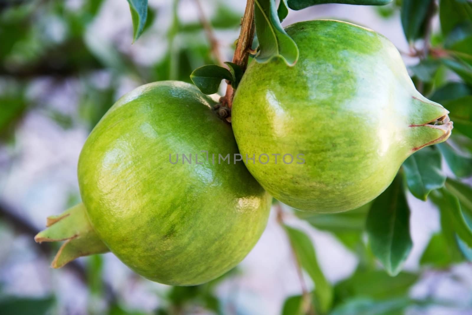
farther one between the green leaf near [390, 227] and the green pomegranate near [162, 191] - The green leaf.
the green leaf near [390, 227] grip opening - 1.9 centimeters.
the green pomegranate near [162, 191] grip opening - 7.0 centimeters.
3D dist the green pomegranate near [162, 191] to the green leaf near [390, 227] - 11.6 centimeters.
